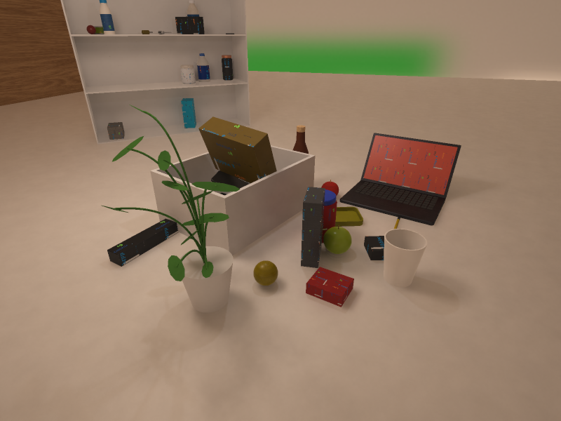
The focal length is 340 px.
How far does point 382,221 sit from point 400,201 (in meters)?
0.144

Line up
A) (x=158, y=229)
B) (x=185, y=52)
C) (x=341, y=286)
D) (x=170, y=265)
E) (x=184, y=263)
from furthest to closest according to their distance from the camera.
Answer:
(x=185, y=52)
(x=158, y=229)
(x=341, y=286)
(x=184, y=263)
(x=170, y=265)

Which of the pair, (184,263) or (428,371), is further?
(184,263)

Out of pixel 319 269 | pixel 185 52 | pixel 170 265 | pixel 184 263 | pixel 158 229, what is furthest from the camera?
pixel 185 52

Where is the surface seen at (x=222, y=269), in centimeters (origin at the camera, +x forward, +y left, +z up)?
(67.2, 11.5, -11.6)

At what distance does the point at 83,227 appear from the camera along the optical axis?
101.6 centimetres

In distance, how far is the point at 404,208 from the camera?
109.9cm

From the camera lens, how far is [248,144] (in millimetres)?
886

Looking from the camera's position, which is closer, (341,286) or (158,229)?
(341,286)

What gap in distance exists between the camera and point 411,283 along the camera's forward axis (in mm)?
788

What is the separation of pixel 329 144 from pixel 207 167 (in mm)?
853

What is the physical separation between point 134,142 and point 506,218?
3.559 ft

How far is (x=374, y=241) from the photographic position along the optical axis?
892mm

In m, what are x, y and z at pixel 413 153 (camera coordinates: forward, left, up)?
(1.232, -0.483, 0.208)

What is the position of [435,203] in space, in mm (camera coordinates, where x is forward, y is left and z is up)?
(1133, -517, 25)

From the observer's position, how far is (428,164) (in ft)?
3.949

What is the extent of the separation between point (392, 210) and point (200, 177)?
2.062 ft

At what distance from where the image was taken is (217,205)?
2.724ft

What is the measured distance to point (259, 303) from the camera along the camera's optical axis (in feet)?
2.396

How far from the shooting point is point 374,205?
1117 millimetres

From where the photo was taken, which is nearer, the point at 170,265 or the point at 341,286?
the point at 170,265

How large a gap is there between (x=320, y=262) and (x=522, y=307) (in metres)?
0.443

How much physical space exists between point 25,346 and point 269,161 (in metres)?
0.674
